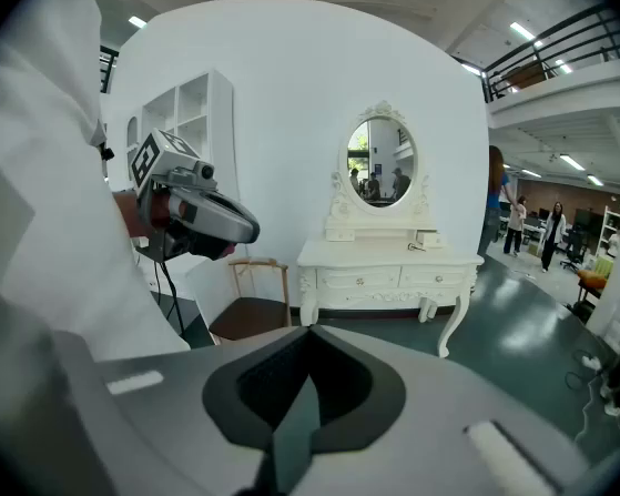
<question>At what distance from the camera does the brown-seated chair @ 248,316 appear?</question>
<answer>978 millimeters</answer>
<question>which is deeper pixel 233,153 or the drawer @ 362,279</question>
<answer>Pixel 233,153</answer>
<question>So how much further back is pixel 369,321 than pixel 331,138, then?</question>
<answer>361 millimeters</answer>
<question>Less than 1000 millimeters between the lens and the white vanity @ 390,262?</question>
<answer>Yes</answer>
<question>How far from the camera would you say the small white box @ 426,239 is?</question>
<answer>887 millimeters</answer>
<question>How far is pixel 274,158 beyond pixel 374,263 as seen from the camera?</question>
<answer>353 millimeters</answer>
